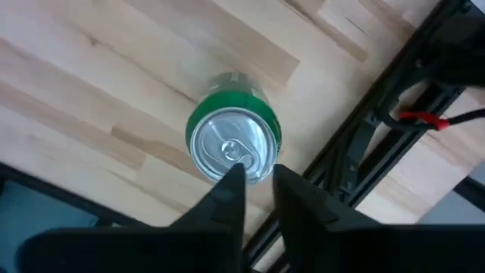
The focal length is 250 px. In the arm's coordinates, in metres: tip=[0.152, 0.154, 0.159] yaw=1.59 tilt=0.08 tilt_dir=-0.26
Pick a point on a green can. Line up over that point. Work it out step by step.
Green can: at (233, 148)
Where the gripper would land: (260, 133)
Offset right in the picture ≈ -0.016 m
Offset up in the picture ≈ -0.009 m
Picture right, in the arm's axes = (cos(yaw), sin(yaw)) = (cos(1.59), sin(1.59)) = (-0.019, 1.000)
Picture up, in the arm's axes = (-sin(yaw), cos(yaw)) = (-1.000, -0.019)
Move = offset right × picture right + offset up × picture up = -0.016 × (-0.019, 1.000) + (-0.009) × (-1.000, -0.019) = (0.009, -0.016) m
New position = tip + move = (0.152, 0.154) + (0.009, -0.016) = (0.161, 0.138) m
Length of the move = √(0.009² + (-0.016)²) = 0.018 m
Lined up to begin with (within 0.02 m)? 0.018 < 0.02, so yes
